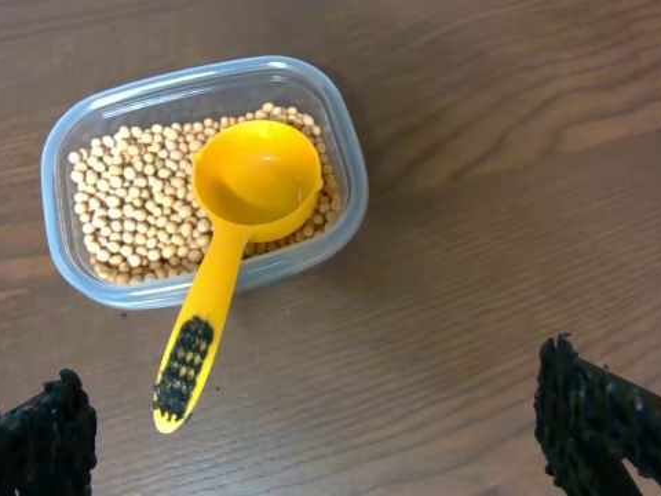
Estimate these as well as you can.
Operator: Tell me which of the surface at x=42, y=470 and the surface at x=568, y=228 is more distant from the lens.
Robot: Between the surface at x=42, y=470 and the surface at x=568, y=228, the one lying at greater depth is the surface at x=568, y=228.
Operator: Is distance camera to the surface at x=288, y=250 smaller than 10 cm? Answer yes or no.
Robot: No.
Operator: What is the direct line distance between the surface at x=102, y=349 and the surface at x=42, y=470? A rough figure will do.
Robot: Straight-line distance, the surface at x=102, y=349 to the surface at x=42, y=470: 21 cm.
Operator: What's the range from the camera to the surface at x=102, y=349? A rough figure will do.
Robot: The distance from the camera to the surface at x=102, y=349 is 26 cm.
